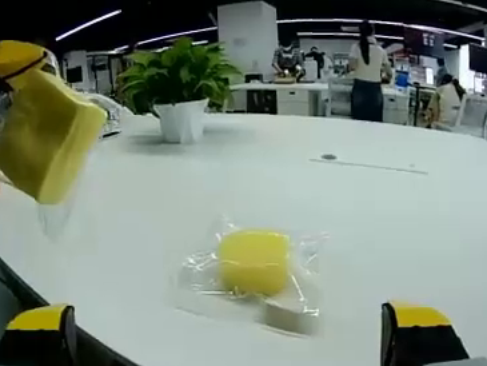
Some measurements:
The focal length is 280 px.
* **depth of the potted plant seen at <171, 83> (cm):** 77
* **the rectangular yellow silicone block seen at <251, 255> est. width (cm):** 7
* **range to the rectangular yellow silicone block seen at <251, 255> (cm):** 27
